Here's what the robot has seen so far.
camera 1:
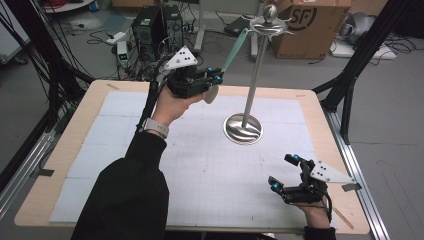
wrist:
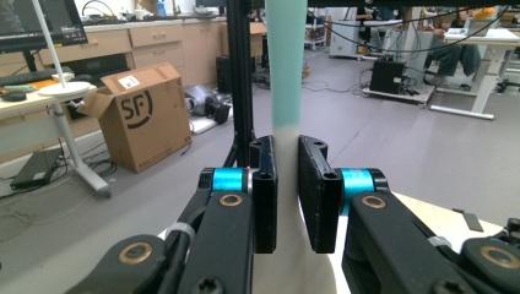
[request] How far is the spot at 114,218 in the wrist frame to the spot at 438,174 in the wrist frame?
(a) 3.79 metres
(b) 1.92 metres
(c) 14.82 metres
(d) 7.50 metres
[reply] (b) 1.92 metres
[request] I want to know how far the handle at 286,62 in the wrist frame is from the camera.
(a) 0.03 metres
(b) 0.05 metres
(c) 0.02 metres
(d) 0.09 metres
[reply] (d) 0.09 metres
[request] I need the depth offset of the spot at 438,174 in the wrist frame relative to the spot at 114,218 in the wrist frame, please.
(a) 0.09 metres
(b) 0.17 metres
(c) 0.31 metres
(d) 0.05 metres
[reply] (c) 0.31 metres
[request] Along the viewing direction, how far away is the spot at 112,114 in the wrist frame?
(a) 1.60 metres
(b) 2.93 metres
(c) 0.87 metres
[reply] (a) 1.60 metres
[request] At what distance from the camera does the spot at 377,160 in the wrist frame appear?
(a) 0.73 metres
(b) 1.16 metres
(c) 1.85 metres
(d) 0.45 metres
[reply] (c) 1.85 metres
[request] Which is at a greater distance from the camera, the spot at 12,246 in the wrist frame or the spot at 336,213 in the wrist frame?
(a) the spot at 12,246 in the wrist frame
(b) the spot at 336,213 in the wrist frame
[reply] (a) the spot at 12,246 in the wrist frame
